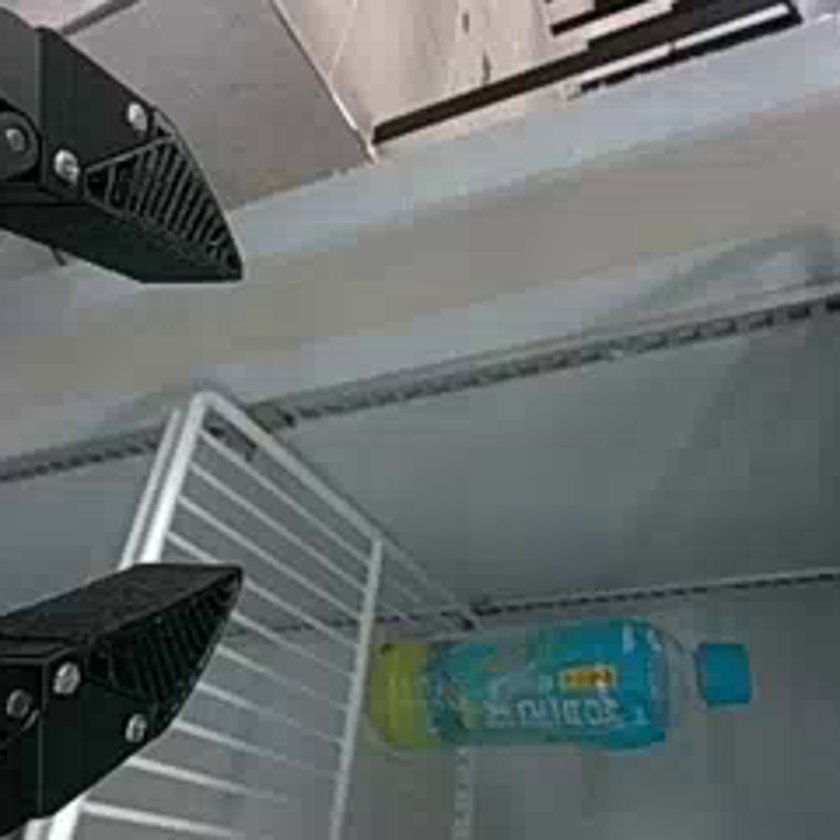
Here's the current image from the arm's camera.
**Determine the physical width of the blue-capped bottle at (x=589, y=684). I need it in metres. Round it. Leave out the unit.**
0.06

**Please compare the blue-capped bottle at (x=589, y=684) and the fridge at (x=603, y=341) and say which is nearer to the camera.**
fridge

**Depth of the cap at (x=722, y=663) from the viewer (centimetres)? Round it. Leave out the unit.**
38

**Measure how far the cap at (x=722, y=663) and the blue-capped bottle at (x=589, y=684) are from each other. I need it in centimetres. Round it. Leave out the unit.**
7

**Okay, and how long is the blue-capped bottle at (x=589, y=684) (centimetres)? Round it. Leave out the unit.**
20

